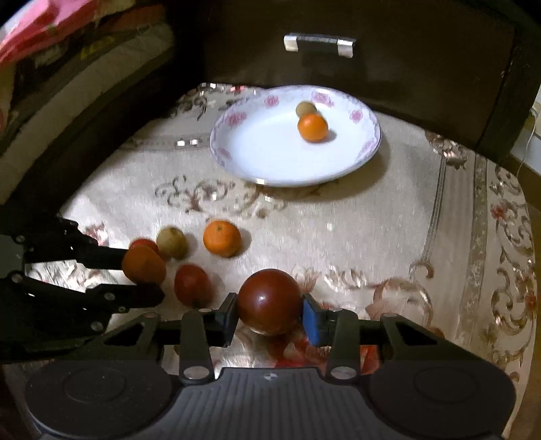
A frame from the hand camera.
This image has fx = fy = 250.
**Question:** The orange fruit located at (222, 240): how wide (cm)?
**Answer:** around 3.2 cm

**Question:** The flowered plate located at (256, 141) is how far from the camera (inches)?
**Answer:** around 10.7 in

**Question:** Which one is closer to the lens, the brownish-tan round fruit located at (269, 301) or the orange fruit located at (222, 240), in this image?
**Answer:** the brownish-tan round fruit

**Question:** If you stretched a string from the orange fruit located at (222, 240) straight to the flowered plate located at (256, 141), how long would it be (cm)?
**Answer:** around 13.8 cm

